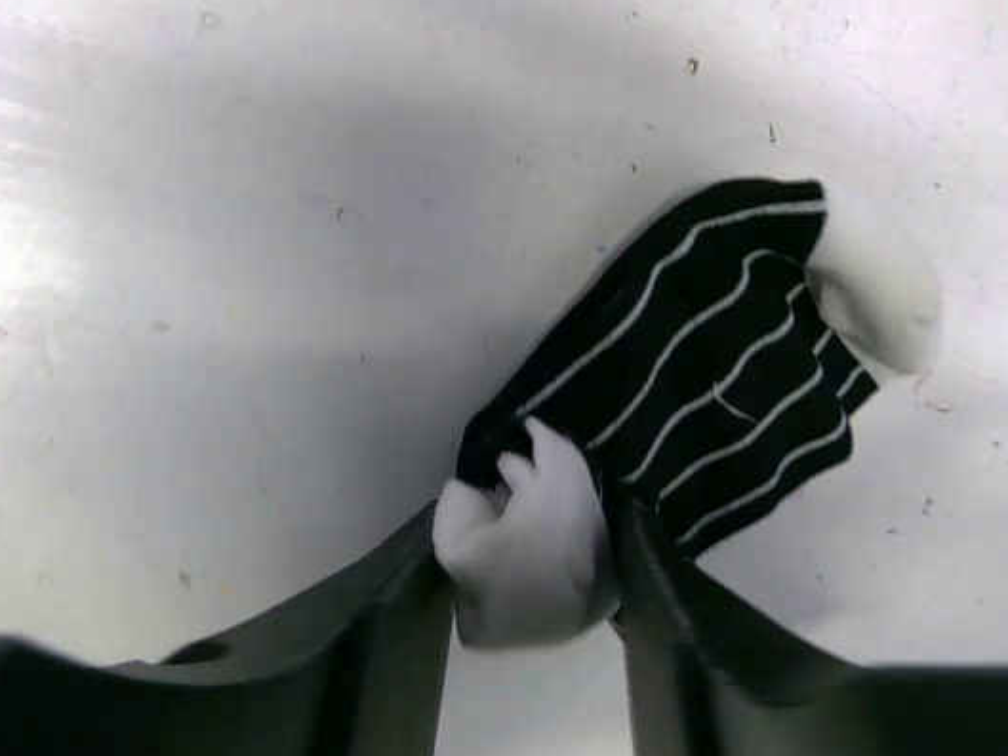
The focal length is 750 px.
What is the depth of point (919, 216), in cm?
19.4
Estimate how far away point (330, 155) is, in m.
0.13
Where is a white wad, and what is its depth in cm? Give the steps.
Pixel: (524, 566)
Edge pixels: (497, 460), (552, 644)
Span in pixels = sqrt((552 - 497)^2 + (644 - 460)^2) = 192 px
True span: about 3.6 cm
Depth = focal length * true span / span in pixels = 750 * 3.6 / 192 = 14.1 cm
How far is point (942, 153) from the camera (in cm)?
18.9
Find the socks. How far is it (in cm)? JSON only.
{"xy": [705, 378], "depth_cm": 16.8}
